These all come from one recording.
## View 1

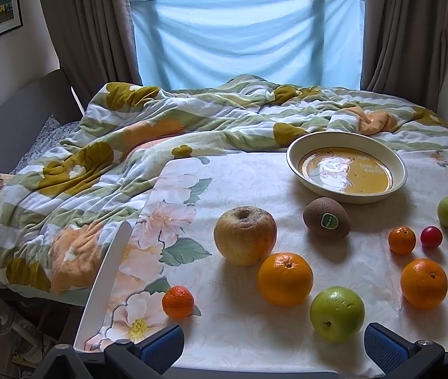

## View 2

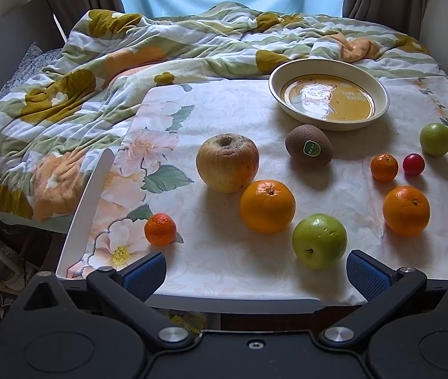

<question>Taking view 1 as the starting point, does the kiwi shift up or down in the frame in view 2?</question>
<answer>up</answer>
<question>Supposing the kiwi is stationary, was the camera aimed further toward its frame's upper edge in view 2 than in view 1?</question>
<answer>no</answer>
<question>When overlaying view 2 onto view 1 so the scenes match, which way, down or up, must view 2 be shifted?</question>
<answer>down</answer>
